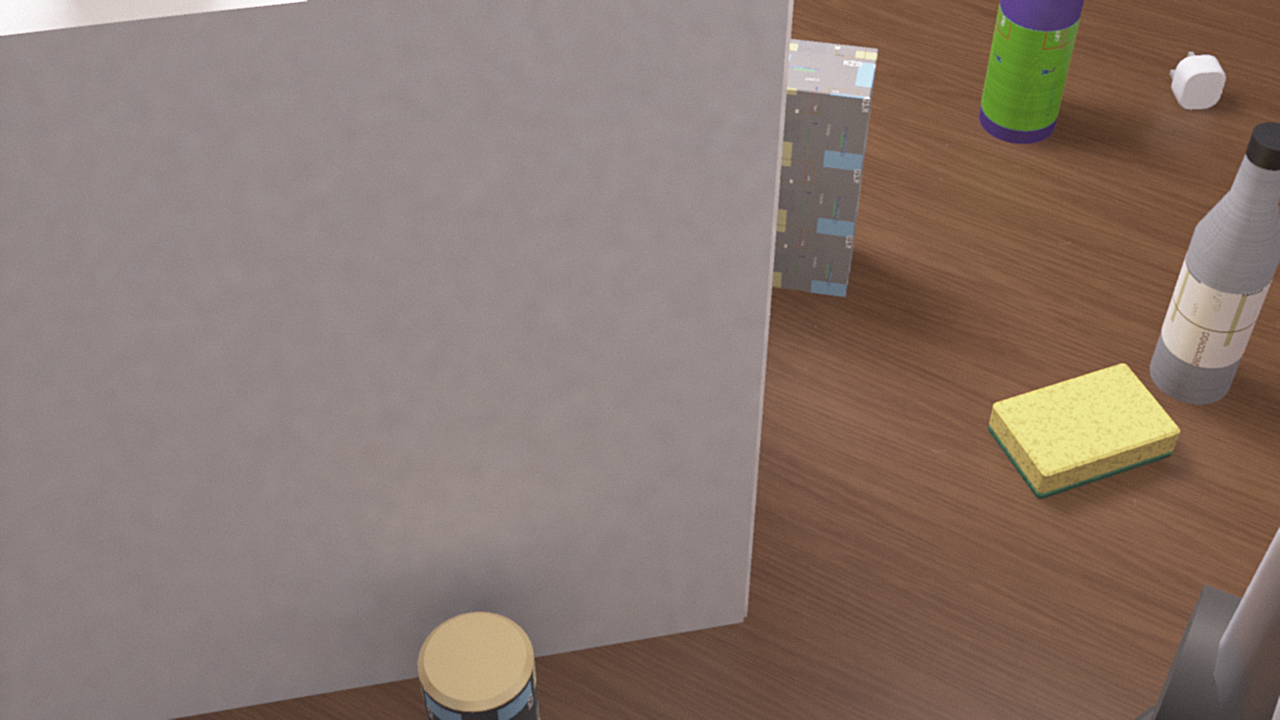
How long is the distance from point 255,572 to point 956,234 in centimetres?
67.1

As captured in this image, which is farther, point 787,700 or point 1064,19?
point 1064,19

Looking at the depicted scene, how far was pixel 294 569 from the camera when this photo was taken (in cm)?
93.0

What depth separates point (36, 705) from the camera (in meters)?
0.98

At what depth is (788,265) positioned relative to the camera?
4.140ft

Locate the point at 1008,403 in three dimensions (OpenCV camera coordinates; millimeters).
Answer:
(268, 32, 1156)

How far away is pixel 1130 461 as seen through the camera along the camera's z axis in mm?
1140

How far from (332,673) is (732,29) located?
516 millimetres

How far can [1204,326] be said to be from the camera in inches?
44.84

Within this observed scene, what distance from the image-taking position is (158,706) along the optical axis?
3.286ft

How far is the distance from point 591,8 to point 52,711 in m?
0.58

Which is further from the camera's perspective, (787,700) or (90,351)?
(787,700)

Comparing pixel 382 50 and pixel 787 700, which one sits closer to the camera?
pixel 382 50

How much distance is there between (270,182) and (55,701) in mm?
429

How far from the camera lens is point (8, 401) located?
2.593ft

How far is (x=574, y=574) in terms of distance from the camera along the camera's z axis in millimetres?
987

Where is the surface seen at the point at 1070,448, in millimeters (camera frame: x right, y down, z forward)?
(305, 63, 1126)
